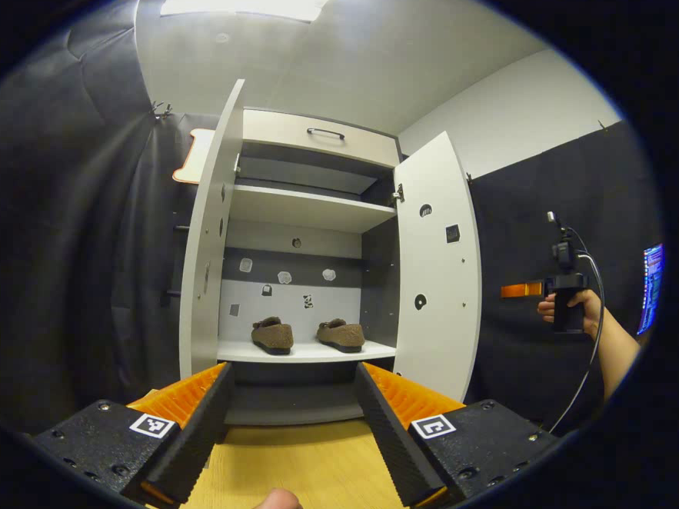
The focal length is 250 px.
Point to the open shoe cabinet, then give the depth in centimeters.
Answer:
(304, 269), 83.4 centimeters

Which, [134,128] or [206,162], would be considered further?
[134,128]

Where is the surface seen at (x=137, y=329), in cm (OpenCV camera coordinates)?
(-69.2, 30.6, 60.3)

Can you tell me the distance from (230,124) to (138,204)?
26.33 inches

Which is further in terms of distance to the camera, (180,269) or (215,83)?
(215,83)

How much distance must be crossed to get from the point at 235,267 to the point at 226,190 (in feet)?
1.282

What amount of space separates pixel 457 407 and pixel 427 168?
0.622 metres

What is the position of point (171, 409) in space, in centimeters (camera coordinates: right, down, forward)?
(-7.1, 8.0, 6.9)

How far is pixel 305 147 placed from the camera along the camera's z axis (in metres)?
0.648

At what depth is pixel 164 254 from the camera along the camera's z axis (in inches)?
27.97

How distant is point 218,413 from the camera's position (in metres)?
0.093

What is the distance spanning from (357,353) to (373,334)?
7.79 inches

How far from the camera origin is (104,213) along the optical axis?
49.2cm

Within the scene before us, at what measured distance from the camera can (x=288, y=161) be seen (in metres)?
0.710

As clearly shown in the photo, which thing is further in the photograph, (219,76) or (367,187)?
(219,76)

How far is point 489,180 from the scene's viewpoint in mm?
1096

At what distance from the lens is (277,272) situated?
0.799 m

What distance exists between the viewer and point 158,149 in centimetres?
73.1
